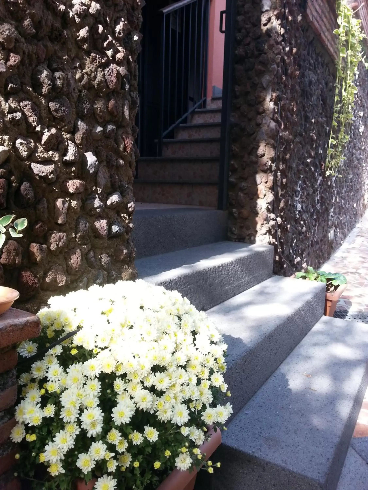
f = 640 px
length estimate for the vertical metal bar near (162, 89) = 0.95 meters
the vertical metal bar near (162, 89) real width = 0.02 meters
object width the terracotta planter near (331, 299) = 0.20 meters
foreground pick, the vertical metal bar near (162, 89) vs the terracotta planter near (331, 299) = the terracotta planter
